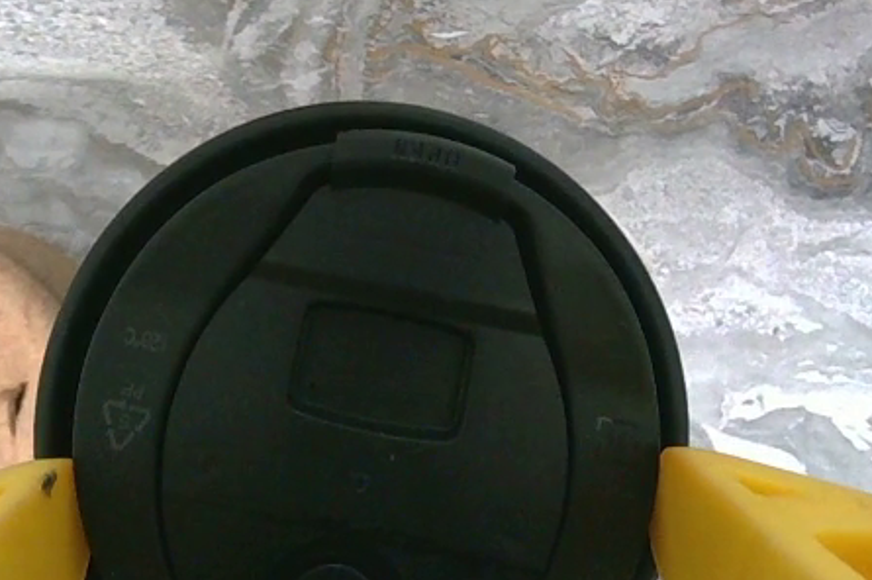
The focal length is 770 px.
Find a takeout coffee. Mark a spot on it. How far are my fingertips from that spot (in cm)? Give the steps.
Where the fingertips would meet: at (369, 494), depth ≈ 9.3 cm
Takeout coffee: at (359, 400), depth ≈ 8.9 cm
Ahead = object depth - fingertip depth = 8.9 - 9.3 = -0.4 cm
Right of the fingertips ≈ -0.1 cm
Down from the fingertips ≈ -1.3 cm
Distance = √(ahead² + right² + down²) = √((-0.4)² + (-0.1)² + (-1.3)²) = 1.4 cm
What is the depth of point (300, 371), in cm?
8.9
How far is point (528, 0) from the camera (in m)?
0.230
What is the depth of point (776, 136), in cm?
22.9
